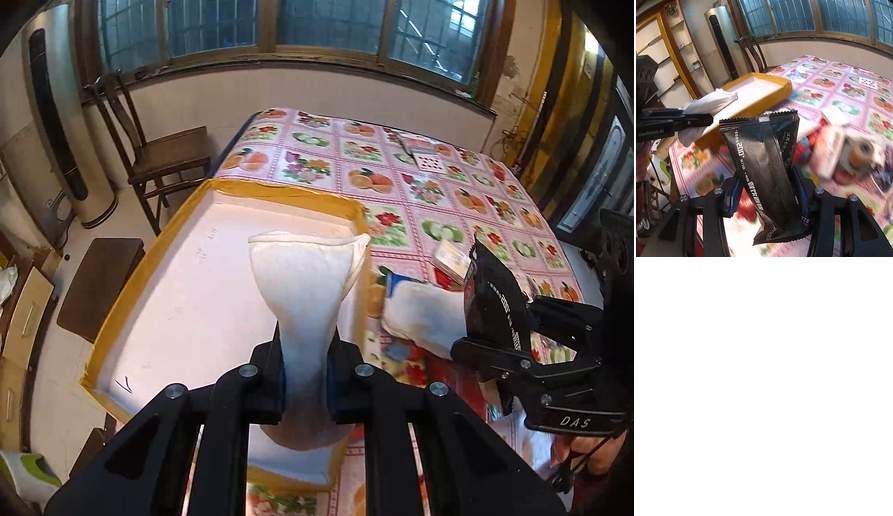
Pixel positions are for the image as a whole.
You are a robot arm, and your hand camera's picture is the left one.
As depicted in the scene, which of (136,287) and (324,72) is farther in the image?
(324,72)

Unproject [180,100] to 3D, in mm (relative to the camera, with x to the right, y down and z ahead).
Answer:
(-733, -942, 1072)

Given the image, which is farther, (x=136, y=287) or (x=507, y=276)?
(x=136, y=287)

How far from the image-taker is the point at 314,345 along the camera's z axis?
0.305 feet

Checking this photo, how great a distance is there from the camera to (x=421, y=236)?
14.04 inches

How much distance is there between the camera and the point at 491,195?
0.477m

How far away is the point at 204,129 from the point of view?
116.2 cm

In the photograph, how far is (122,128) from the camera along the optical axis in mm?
771

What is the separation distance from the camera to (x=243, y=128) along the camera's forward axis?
1.820 feet

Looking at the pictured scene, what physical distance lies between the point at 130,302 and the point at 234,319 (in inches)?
4.59

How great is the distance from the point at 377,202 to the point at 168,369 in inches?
15.31

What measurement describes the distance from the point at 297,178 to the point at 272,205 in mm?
107

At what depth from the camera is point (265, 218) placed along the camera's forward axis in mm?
333

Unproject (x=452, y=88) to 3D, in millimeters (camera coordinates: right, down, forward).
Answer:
(895, -1036, 1000)

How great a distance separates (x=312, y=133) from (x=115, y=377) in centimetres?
59.9

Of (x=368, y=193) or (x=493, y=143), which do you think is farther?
(x=493, y=143)

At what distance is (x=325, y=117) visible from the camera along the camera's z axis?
0.621 meters
